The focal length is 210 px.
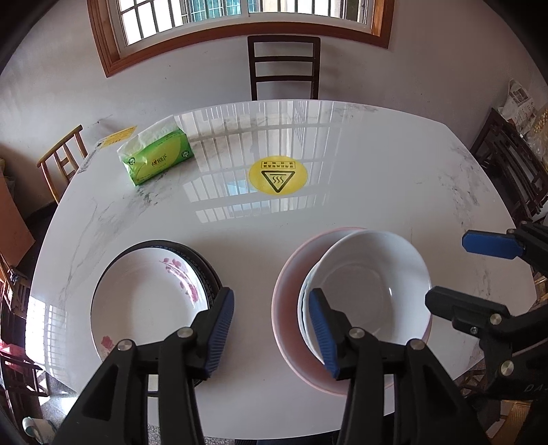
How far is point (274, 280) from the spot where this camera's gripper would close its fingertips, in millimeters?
123

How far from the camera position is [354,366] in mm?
63

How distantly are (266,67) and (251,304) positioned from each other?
1108 mm

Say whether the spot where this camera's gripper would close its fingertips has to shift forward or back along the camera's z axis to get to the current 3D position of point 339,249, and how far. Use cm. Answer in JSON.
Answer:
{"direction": "forward", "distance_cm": 2.0}

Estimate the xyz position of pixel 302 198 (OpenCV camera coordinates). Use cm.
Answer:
(4.9, -5.9, 31.6)

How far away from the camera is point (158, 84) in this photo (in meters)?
0.771

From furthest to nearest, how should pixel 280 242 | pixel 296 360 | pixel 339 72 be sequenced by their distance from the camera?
pixel 339 72
pixel 280 242
pixel 296 360

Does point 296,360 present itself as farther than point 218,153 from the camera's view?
No

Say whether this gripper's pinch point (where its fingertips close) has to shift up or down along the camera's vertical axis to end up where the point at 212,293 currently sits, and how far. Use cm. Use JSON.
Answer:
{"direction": "down", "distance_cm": 2.7}

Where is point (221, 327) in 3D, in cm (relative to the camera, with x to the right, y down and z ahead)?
(-2.4, 4.4, 9.3)

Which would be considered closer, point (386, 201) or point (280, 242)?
point (280, 242)

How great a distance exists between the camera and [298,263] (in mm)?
175

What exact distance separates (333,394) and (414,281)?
4.54 inches

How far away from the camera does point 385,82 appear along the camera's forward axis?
2.885ft

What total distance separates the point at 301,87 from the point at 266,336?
1183mm

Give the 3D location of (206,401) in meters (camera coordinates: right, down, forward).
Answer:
(-0.074, 0.189, 0.178)

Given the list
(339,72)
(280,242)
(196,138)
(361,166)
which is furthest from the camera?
(339,72)

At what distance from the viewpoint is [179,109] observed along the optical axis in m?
0.941

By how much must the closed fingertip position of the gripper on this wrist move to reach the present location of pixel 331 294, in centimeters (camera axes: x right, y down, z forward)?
(5.4, 1.5, 4.3)

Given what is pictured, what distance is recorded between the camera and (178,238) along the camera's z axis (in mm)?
286

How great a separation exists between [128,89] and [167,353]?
1310mm

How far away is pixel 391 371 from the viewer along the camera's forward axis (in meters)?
0.061

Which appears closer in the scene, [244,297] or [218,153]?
[244,297]

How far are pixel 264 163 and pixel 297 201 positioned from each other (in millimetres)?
102

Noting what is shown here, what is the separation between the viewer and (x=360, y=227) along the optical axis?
288 mm

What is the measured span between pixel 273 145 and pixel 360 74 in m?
1.016

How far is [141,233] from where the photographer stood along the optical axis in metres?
0.293
